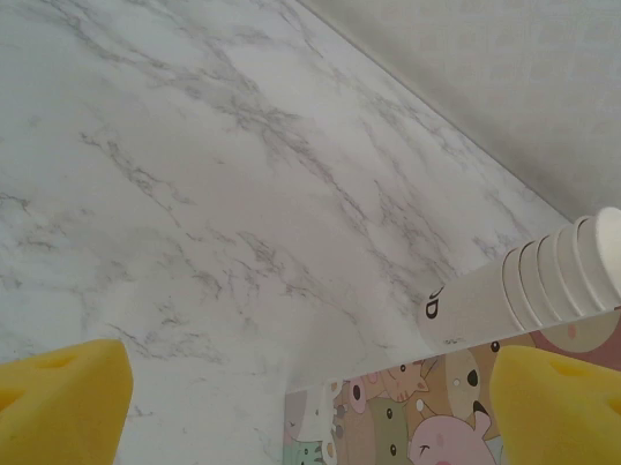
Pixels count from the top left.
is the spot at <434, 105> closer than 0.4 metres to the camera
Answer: No
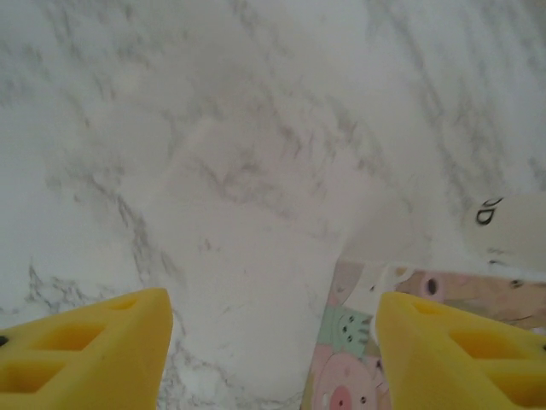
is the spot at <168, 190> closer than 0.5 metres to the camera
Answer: Yes
